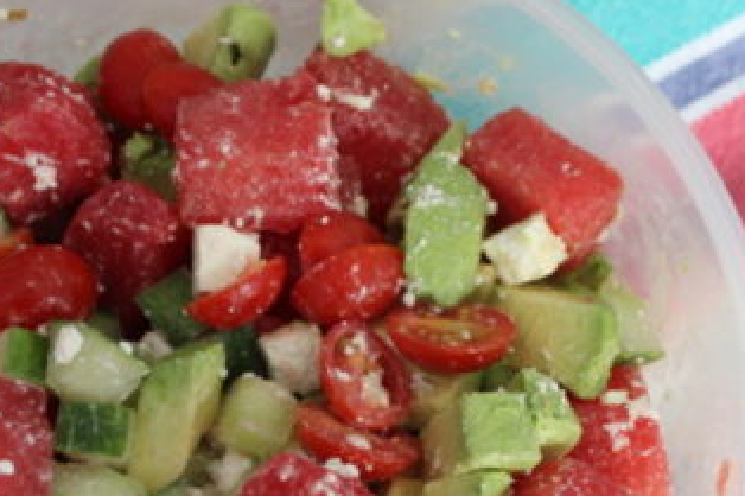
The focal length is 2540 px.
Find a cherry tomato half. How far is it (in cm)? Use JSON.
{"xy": [357, 444], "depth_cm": 47.9}
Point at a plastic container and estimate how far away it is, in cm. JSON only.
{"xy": [62, 32], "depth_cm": 54.2}
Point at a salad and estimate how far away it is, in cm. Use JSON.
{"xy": [202, 490], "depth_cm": 49.2}
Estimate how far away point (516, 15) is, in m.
0.528
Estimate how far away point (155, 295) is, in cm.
49.9
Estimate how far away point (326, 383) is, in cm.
48.4
